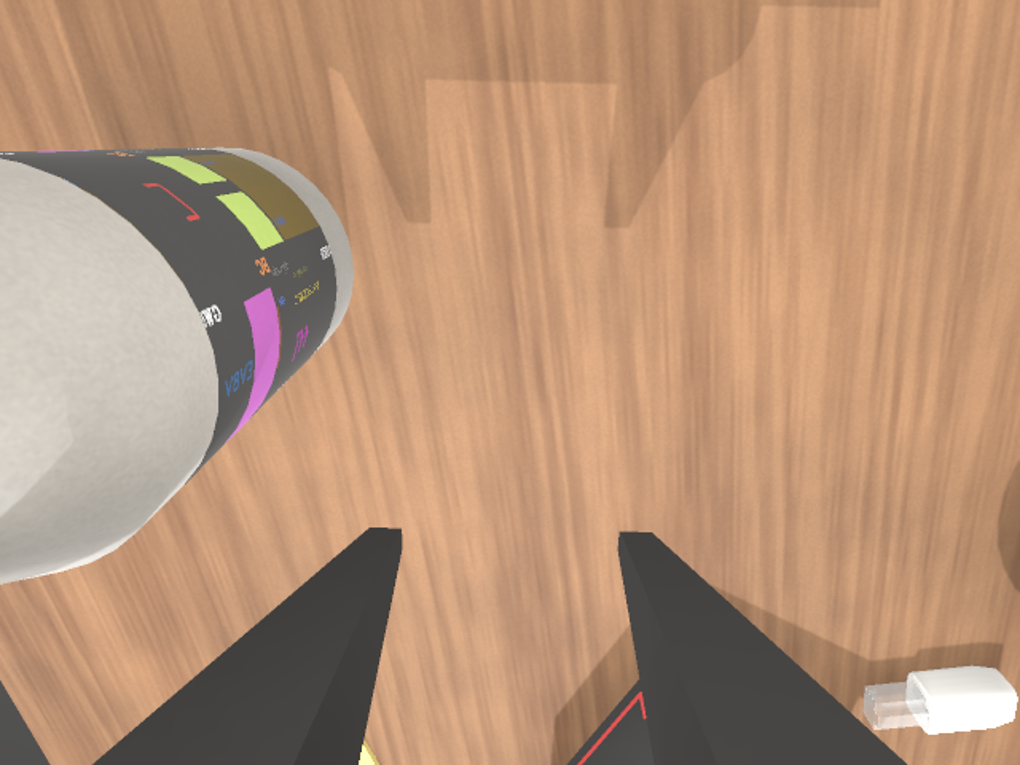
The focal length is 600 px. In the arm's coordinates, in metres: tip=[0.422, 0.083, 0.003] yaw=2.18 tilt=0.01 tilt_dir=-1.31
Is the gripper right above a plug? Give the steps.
Plug: at (942, 700)
Where the gripper would land: (514, 407)
Gap right in the picture ≈ 0.132 m
Gap up in the picture ≈ -0.089 m
Picture right, in the arm's axes = (cos(yaw), sin(yaw)) = (cos(2.18), sin(2.18)) = (-0.572, 0.820)
Picture up, in the arm's axes = (-sin(yaw), cos(yaw)) = (-0.820, -0.572)
Move = gap right × picture right + gap up × picture up = 0.132 × (-0.572, 0.820) + (-0.089) × (-0.820, -0.572) = (-0.003, 0.159) m
Target = tip + move = (0.422, 0.083) + (-0.003, 0.159) = (0.419, 0.242) m
Length of the move = √((-0.003)² + 0.159²) = 0.159 m
Lined up (within 0.02 m)? 0.159 ≥ 0.02, so no
